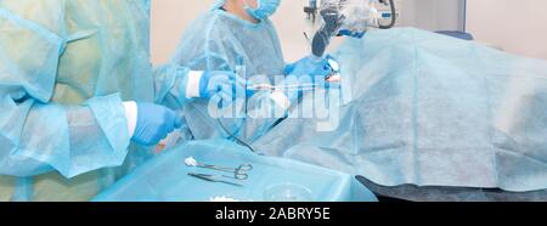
> Test: the blue latex glove @ 154,124 width greater than 5.9 cm? Yes or no?
yes
> Next: overall length of the surgical scissors @ 235,170. Give it in cm. Reply in plain English.
Along its longest axis, the surgical scissors @ 235,170 measures 16 cm.
> Distance of the blue latex glove @ 154,124 relative to the surgical forceps @ 213,179? Give it in cm. Reply in plain English.
The surgical forceps @ 213,179 and the blue latex glove @ 154,124 sit about 19 cm from each other.
